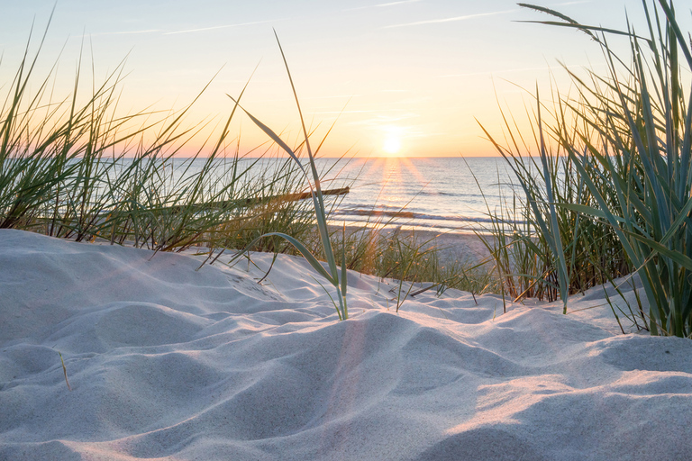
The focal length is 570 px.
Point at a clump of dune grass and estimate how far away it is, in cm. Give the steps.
Location: (318, 207)
Endpoints: (275, 31), (340, 318)
Size in the image = √((340 - 275)² + (318 - 31)²) = 294 px
Physical size ≈ 55.0 cm
Distance = focal length × physical size / size in the image = 570 × 55.0 / 294 = 106.6 cm
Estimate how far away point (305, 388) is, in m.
0.991
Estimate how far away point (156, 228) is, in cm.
136.1
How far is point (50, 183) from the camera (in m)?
1.300
